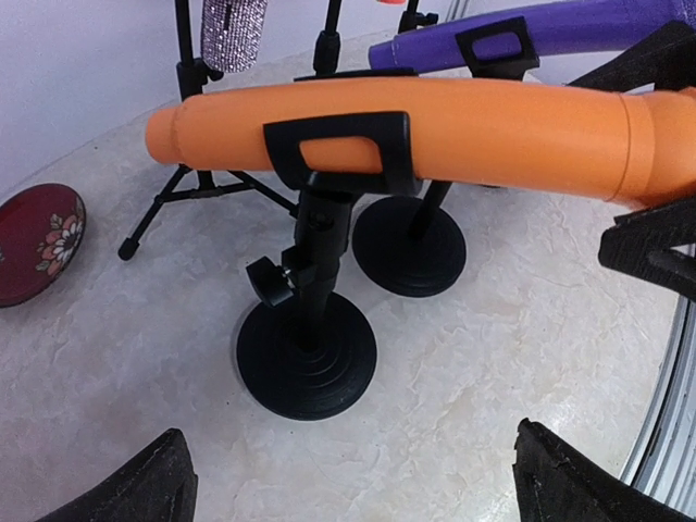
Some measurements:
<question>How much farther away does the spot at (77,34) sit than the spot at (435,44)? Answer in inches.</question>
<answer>3.7 inches.</answer>
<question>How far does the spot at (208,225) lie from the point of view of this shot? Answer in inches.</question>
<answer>14.3 inches.</answer>
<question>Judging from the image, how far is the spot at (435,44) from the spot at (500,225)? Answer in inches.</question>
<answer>10.3 inches.</answer>
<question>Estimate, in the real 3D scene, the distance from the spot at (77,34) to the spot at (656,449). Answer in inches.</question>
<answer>30.6 inches.</answer>
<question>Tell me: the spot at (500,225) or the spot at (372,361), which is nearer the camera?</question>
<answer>The spot at (372,361).</answer>
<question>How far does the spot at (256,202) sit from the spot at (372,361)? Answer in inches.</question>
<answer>7.9 inches.</answer>
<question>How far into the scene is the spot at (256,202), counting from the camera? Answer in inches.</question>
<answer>15.2 inches.</answer>
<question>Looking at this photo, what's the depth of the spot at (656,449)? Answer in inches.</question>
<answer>11.2 inches.</answer>
